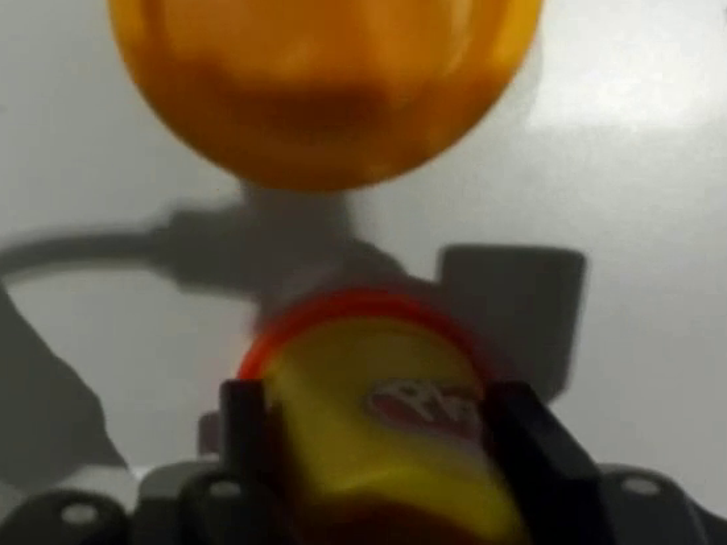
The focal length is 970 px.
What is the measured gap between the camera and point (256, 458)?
13.5 cm

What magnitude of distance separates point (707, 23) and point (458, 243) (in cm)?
5.5

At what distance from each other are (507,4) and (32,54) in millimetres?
91

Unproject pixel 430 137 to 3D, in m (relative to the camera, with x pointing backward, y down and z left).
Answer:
(-0.124, -0.017, -0.008)

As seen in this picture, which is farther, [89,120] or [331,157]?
[89,120]

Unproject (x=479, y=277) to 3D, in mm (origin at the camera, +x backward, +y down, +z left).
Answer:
(-191, 1, -21)

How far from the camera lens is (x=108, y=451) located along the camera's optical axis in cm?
19.8

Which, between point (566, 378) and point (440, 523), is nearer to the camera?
point (440, 523)

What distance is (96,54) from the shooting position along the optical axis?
17.1cm

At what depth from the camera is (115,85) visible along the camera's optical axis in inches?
6.80

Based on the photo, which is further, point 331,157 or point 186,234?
point 186,234

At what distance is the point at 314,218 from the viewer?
0.184m

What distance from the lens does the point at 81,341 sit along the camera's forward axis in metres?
0.189

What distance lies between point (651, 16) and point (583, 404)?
7.4cm

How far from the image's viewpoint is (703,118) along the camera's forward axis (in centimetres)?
18.4

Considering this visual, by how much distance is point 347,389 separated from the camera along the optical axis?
0.157 meters

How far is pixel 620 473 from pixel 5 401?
0.397ft

